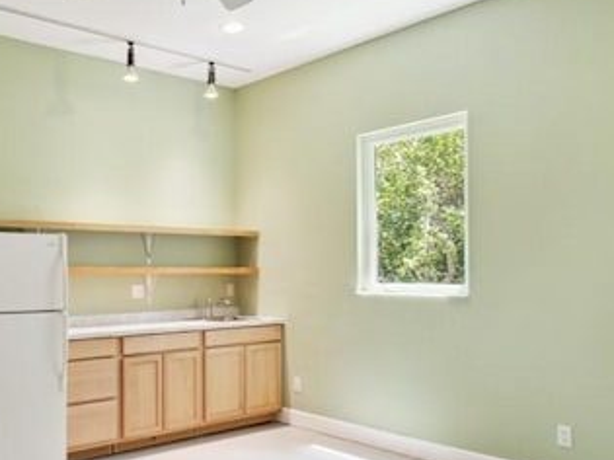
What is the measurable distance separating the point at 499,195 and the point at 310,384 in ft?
6.98

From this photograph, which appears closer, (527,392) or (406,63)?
(527,392)

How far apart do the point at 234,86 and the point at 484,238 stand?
287 centimetres

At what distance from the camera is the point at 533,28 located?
13.8ft

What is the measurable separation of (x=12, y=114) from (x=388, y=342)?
10.9 feet

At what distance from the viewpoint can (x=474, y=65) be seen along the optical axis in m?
4.46

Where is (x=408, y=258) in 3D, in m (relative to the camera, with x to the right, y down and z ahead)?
(0.72, 0.23, 4.85)

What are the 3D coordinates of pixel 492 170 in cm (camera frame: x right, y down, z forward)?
(115, -36, 434)

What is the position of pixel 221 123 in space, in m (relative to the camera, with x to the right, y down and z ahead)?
(-0.85, -1.01, 5.93)

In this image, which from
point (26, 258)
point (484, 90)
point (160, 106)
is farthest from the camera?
point (160, 106)

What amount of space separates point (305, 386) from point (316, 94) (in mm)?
2469

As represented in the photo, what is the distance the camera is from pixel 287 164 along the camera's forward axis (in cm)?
556

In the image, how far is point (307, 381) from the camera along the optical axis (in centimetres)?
523

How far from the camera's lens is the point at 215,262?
227 inches

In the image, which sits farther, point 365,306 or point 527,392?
point 365,306

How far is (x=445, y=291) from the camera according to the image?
4.59 metres

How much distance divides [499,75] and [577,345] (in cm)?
175

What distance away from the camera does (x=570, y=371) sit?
391 centimetres

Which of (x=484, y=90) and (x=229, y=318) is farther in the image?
(x=229, y=318)

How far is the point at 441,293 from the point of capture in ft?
15.1

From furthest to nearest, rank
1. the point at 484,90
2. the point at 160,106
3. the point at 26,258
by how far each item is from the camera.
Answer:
the point at 160,106 → the point at 484,90 → the point at 26,258

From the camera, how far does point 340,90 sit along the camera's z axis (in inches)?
205

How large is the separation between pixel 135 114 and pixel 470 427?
3.59m
